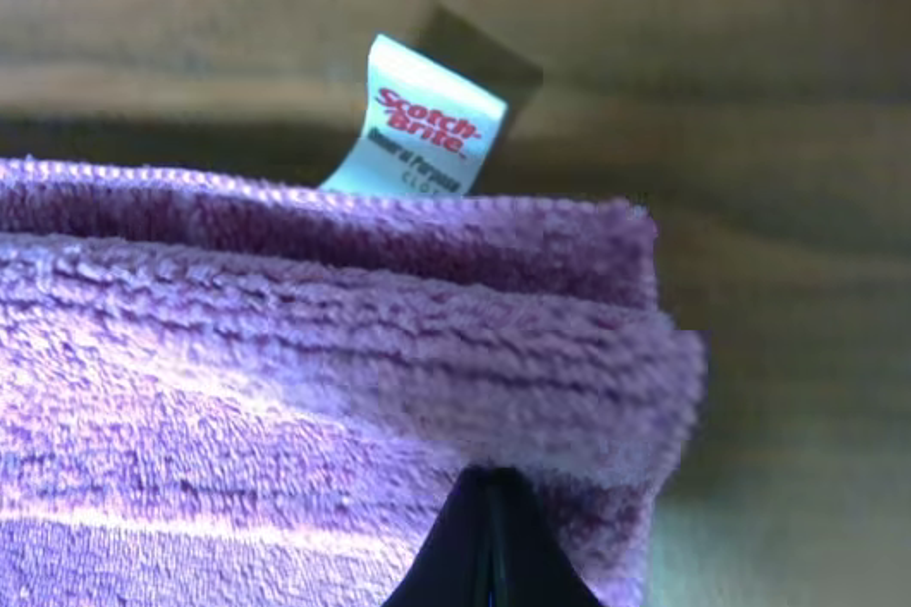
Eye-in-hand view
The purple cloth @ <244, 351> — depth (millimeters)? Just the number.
93

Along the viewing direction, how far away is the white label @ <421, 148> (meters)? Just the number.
0.091

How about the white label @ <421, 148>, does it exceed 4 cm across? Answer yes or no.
no

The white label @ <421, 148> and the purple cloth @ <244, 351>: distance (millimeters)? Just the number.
45

